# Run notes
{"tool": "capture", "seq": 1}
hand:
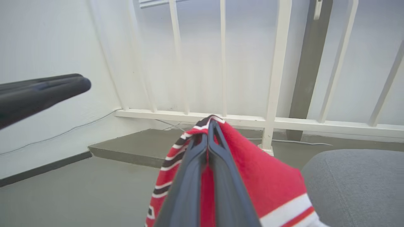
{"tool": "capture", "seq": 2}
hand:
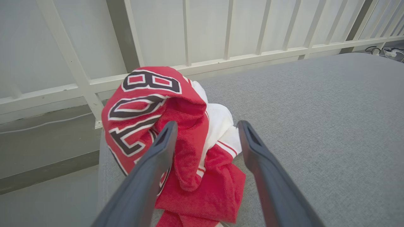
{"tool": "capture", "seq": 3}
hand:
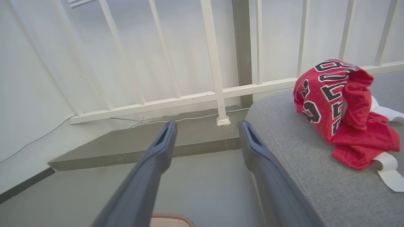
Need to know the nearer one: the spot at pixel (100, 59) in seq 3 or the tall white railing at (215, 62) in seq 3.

the tall white railing at (215, 62) in seq 3

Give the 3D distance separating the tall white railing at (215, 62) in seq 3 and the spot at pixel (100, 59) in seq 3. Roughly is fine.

69cm

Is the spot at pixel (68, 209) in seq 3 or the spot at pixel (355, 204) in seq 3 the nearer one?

the spot at pixel (355, 204) in seq 3

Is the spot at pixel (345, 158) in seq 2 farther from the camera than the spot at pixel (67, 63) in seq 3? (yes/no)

no

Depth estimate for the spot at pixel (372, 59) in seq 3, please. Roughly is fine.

77cm

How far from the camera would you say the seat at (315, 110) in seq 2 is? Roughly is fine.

23cm

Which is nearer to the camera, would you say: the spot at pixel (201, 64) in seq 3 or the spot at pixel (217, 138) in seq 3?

the spot at pixel (217, 138) in seq 3

